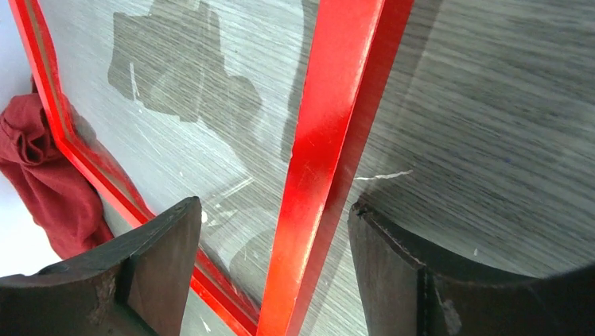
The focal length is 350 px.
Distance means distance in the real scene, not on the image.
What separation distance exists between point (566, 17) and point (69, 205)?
491 mm

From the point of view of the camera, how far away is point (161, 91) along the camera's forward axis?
0.216 meters

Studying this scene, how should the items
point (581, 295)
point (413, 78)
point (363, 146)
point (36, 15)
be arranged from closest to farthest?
1. point (581, 295)
2. point (413, 78)
3. point (363, 146)
4. point (36, 15)

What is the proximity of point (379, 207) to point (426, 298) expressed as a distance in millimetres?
71

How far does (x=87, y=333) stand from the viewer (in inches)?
2.43

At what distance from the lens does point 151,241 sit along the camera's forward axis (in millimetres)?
94

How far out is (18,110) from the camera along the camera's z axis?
14.69 inches

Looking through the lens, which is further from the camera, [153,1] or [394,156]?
[153,1]

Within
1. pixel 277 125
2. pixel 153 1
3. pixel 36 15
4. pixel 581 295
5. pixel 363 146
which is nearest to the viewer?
pixel 581 295

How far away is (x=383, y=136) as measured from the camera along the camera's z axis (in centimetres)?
12.8

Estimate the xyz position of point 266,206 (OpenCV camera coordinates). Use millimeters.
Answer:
(-18, 22, 193)

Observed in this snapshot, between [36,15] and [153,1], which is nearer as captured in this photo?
[153,1]

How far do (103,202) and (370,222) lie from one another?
394mm

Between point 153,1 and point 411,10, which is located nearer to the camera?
point 411,10

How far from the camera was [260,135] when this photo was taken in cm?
17.2

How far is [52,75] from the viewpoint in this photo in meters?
0.329

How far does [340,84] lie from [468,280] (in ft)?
0.228

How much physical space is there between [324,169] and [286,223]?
41 mm

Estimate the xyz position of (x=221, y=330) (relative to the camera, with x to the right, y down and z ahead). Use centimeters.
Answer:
(-7.3, 15.6, 32.4)

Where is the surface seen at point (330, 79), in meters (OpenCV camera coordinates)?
(0.011, -0.029, 0.114)

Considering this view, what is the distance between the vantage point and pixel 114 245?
0.302 ft

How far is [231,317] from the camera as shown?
10.25 inches

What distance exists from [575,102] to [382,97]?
0.172 feet
